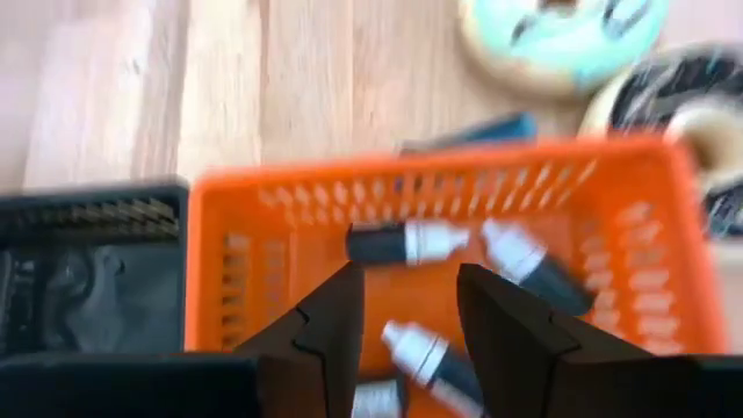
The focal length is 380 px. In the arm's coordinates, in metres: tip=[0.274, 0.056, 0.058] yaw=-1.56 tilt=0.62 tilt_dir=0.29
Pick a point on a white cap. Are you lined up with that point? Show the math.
White cap: pixel (434, 238)
Spot straight below the gripper: (424, 286)
Offset right in the image ≈ 0.005 m
Offset up in the image ≈ 0.018 m
Image right, in the arm's axes = (cos(yaw), sin(yaw)) = (cos(-1.56), sin(-1.56)) = (0.011, -1.000)
Image up, in the arm's axes = (-sin(yaw), cos(yaw)) = (1.000, 0.011)
Move = offset right * image right + offset up * image up = 0.005 * (0.011, -1.000) + 0.018 * (1.000, 0.011) = (0.018, -0.005) m
New position = tip + move = (0.274, 0.056) + (0.018, -0.005) = (0.292, 0.051) m
Distance to move = sqrt(0.018^2 + (-0.005)^2) = 0.019 m
Lined up (within 0.02 m)? 0.019 < 0.02, so yes
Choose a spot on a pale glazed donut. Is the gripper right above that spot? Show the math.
Pale glazed donut: pixel (550, 50)
Spot straight below the gripper: (424, 286)
Offset right in the image ≈ 0.054 m
Offset up in the image ≈ 0.088 m
Image right, in the arm's axes = (cos(yaw), sin(yaw)) = (cos(-1.56), sin(-1.56)) = (0.011, -1.000)
Image up, in the arm's axes = (-sin(yaw), cos(yaw)) = (1.000, 0.011)
Move = offset right * image right + offset up * image up = 0.054 * (0.011, -1.000) + 0.088 * (1.000, 0.011) = (0.089, -0.053) m
New position = tip + move = (0.274, 0.056) + (0.089, -0.053) = (0.363, 0.003) m
Distance to move = sqrt(0.089^2 + (-0.053)^2) = 0.104 m
Lined up (within 0.02 m)? 0.104 >= 0.02, so no
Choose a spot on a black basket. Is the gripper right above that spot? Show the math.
Black basket: pixel (71, 225)
Spot straight below the gripper: (424, 286)
Offset right in the image ≈ -0.157 m
Offset up in the image ≈ 0.026 m
Image right, in the arm's axes = (cos(yaw), sin(yaw)) = (cos(-1.56), sin(-1.56)) = (0.011, -1.000)
Image up, in the arm's axes = (-sin(yaw), cos(yaw)) = (1.000, 0.011)
Move = offset right * image right + offset up * image up = -0.157 * (0.011, -1.000) + 0.026 * (1.000, 0.011) = (0.024, 0.157) m
New position = tip + move = (0.274, 0.056) + (0.024, 0.157) = (0.298, 0.213) m
Distance to move = sqrt(0.024^2 + 0.157^2) = 0.159 m
Lined up (within 0.02 m)? 0.159 >= 0.02, so no
